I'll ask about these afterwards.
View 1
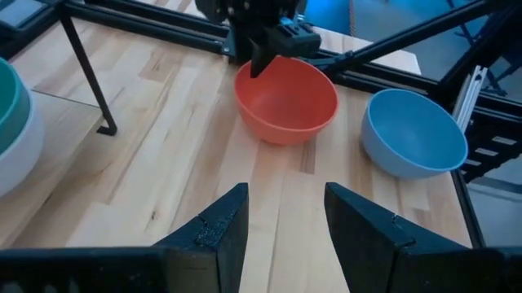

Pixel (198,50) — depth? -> 50.0 cm
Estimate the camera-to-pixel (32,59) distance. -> 41.2 cm
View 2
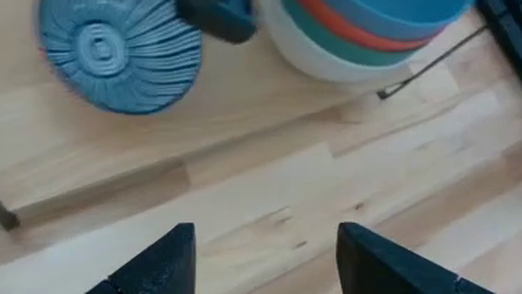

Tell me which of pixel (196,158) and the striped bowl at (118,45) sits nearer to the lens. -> The striped bowl at (118,45)
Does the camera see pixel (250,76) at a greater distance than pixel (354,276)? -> Yes
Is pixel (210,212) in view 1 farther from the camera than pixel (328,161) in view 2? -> No
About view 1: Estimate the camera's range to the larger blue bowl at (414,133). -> 43.3 cm
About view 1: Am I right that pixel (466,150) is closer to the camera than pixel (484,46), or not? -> Yes
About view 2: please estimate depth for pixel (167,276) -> 7.4 cm
